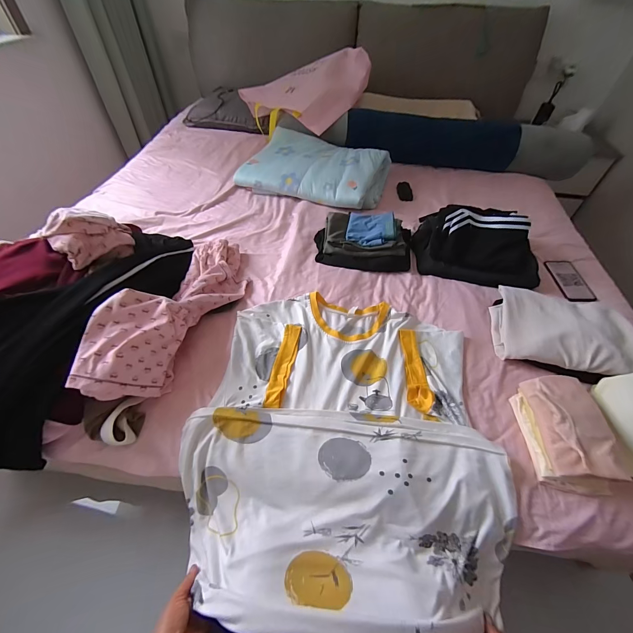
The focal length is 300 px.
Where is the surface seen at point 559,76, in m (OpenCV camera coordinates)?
(1.350, -1.330, 1.686)

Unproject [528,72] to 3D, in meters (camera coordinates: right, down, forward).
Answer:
(1.031, -1.189, 1.477)

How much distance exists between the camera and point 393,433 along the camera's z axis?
1.877 ft

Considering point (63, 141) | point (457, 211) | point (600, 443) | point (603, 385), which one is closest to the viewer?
point (600, 443)

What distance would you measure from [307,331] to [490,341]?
1.441 feet

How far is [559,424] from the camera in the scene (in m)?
0.545

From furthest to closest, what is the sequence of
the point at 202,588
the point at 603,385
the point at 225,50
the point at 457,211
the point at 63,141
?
the point at 225,50
the point at 63,141
the point at 457,211
the point at 603,385
the point at 202,588

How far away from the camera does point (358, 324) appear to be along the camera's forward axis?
29.40 inches

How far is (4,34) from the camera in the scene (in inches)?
45.98

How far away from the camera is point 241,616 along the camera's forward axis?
1.356 feet

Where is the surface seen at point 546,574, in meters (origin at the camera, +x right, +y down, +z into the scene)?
(0.670, 0.752, 0.884)

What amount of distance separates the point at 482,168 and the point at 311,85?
80.9 centimetres

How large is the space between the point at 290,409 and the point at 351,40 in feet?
6.220

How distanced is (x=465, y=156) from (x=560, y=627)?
1.616m

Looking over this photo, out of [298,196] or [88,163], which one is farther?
[88,163]

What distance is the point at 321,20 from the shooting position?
5.048ft

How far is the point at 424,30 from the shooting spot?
148.6 centimetres

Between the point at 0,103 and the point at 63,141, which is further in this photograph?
the point at 63,141

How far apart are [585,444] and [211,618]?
0.641 meters

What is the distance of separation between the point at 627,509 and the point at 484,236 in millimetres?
650

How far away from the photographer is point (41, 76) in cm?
130.5

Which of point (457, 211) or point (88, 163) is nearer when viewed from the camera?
point (457, 211)

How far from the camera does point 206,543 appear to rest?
1.670ft
